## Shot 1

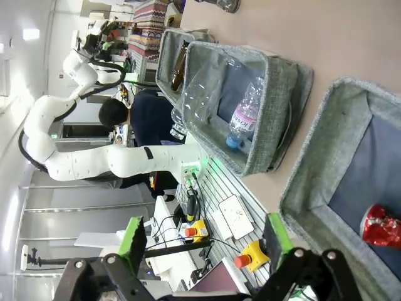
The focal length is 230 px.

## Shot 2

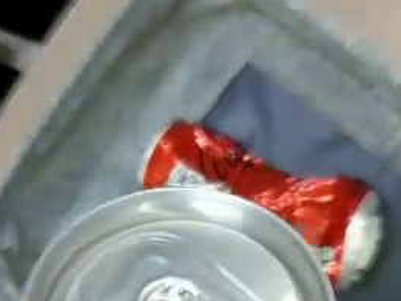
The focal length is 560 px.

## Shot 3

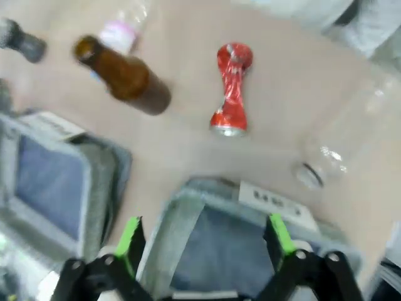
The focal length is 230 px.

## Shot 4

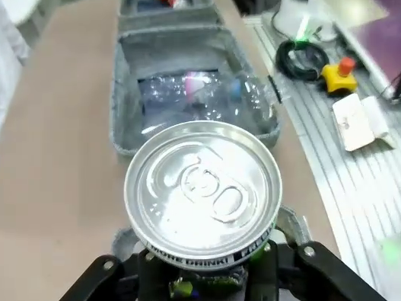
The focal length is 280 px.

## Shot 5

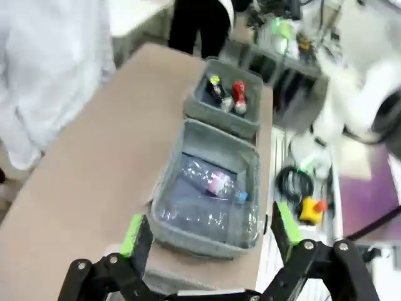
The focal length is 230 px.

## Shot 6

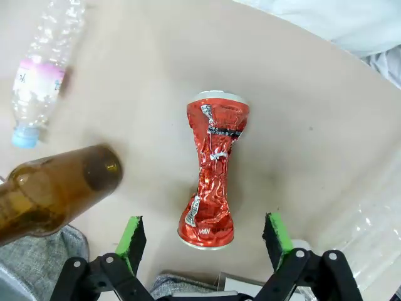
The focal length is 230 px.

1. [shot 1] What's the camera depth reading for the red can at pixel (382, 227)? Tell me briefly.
Depth: 0.20 metres.
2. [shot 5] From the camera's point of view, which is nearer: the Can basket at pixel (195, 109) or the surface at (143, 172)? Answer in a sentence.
The surface at (143, 172) is closer.
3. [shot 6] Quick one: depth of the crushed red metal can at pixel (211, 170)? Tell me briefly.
0.17 metres from the camera.
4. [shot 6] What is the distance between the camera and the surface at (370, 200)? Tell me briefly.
0.21 metres or so.
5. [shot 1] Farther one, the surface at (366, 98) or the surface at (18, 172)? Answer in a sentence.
The surface at (18, 172) is further away.
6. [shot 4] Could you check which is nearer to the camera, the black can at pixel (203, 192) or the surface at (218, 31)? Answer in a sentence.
That's the black can at pixel (203, 192).
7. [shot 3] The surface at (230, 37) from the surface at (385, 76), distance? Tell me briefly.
Straight line: 0.30 metres.
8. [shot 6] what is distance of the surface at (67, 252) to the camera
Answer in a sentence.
The camera is 0.23 metres from the surface at (67, 252).
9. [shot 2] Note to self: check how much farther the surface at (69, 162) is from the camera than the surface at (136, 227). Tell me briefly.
Something like 0.23 metres.
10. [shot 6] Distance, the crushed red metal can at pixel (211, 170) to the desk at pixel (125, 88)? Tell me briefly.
Close to 0.12 metres.
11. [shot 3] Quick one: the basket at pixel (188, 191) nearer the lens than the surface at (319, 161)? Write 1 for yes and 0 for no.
1
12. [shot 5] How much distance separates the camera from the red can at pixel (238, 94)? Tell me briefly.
0.76 metres from the camera.
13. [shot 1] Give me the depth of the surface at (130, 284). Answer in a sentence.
That's 0.08 metres.
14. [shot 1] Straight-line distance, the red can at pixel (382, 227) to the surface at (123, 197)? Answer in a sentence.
I get 4.04 metres.
